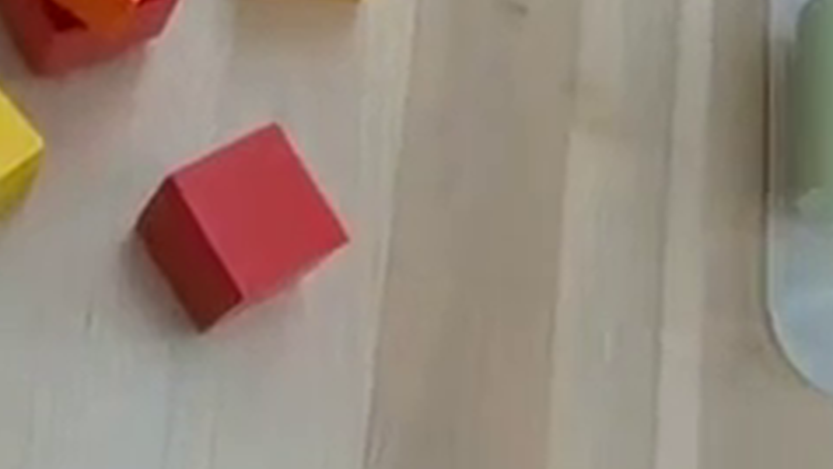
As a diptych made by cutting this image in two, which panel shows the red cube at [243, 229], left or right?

Left

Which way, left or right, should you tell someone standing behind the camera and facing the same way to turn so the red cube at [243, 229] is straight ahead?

Left

